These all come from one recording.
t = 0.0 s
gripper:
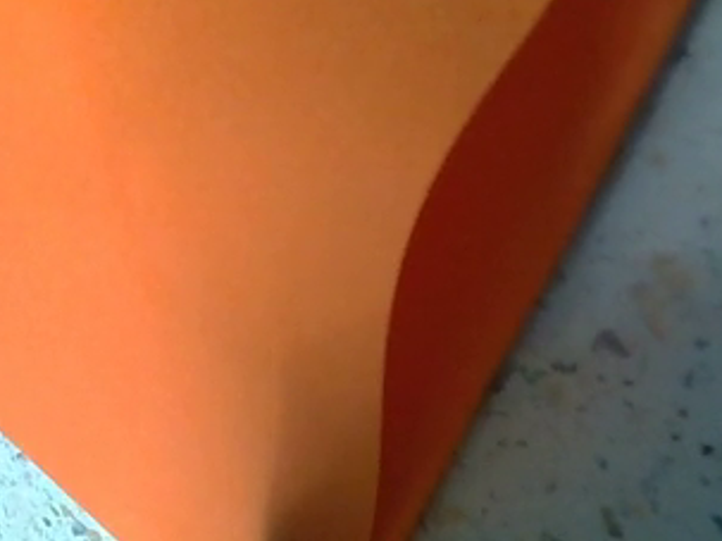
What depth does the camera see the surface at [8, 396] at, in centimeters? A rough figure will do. Around 11 cm.
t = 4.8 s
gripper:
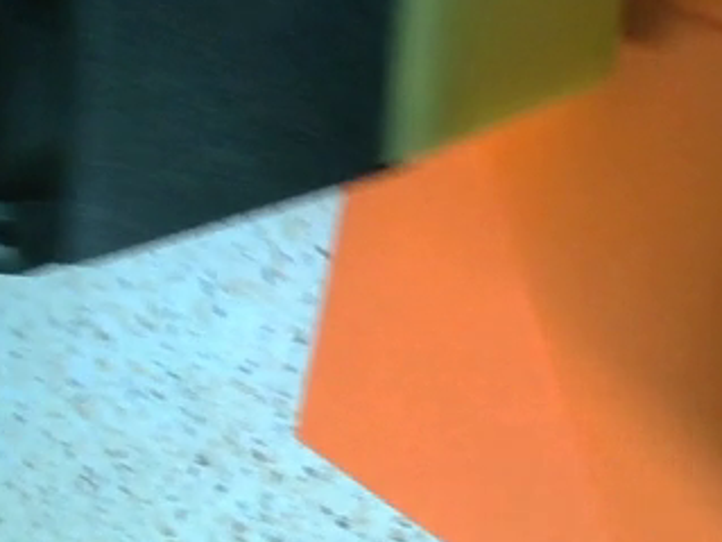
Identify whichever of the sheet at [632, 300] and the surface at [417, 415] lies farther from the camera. It would be the surface at [417, 415].
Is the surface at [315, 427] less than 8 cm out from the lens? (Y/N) N
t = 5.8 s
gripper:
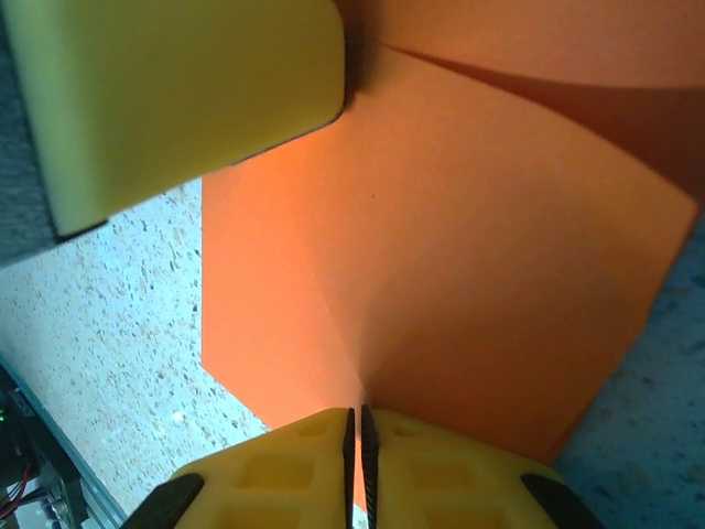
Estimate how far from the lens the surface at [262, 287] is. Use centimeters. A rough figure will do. 10 cm or so.
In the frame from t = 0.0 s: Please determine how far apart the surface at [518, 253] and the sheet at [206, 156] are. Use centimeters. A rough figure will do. It comes to 3 cm.
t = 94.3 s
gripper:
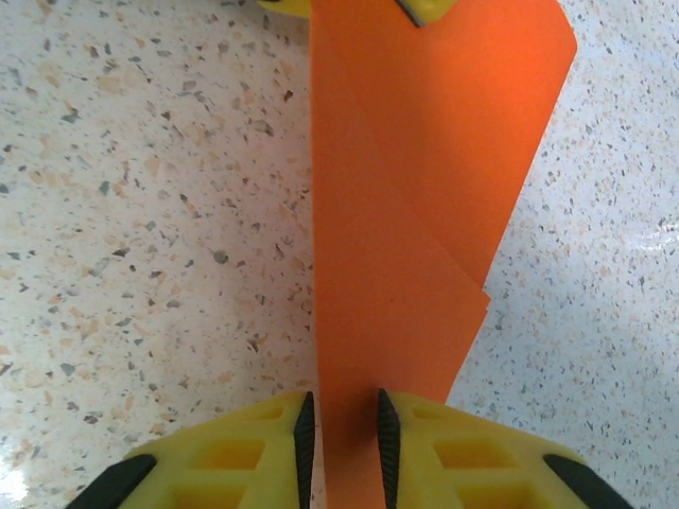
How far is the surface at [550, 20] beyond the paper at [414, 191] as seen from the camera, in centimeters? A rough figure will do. That's about 3 cm.
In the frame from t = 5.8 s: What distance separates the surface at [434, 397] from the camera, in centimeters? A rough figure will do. It's about 8 cm away.
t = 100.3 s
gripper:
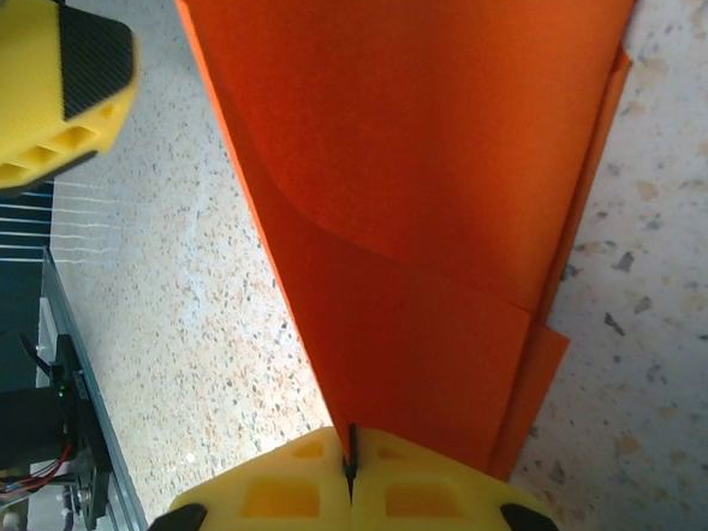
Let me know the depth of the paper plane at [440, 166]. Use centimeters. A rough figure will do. It's about 10 cm away.
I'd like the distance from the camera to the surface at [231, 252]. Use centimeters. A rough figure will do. 18 cm from the camera.
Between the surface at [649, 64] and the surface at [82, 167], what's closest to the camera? The surface at [649, 64], I think.
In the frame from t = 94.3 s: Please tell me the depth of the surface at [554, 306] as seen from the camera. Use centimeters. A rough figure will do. It's roughly 16 cm from the lens.
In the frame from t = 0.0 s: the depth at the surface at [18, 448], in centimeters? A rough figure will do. Maybe 11 cm.
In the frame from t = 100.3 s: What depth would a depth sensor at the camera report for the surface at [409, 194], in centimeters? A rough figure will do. About 10 cm from the camera.
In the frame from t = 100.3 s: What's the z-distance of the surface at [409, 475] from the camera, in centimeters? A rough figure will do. I'd say 7 cm.
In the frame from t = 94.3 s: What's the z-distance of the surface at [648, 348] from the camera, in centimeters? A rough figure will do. 18 cm or so.
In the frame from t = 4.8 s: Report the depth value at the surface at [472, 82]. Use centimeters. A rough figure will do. 10 cm from the camera.
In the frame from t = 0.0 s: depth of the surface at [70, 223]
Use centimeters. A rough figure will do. I'd estimate 10 cm.
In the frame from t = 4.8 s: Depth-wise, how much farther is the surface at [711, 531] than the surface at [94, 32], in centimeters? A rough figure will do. Around 4 cm, I think.
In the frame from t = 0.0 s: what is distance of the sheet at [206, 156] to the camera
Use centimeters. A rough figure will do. Estimated at 8 cm.
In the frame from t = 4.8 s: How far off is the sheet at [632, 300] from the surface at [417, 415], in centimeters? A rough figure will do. My estimate is 5 cm.
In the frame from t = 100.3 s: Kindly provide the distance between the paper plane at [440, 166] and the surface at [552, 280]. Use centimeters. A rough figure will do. Just about 3 cm.
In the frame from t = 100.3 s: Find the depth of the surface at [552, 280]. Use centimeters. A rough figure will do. The depth is 8 cm.
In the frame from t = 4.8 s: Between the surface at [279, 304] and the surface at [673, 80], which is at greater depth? It's the surface at [279, 304].
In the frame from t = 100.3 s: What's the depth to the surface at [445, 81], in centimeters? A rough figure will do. Maybe 10 cm.
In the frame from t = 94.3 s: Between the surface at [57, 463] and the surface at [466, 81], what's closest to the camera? The surface at [57, 463] is nearer.
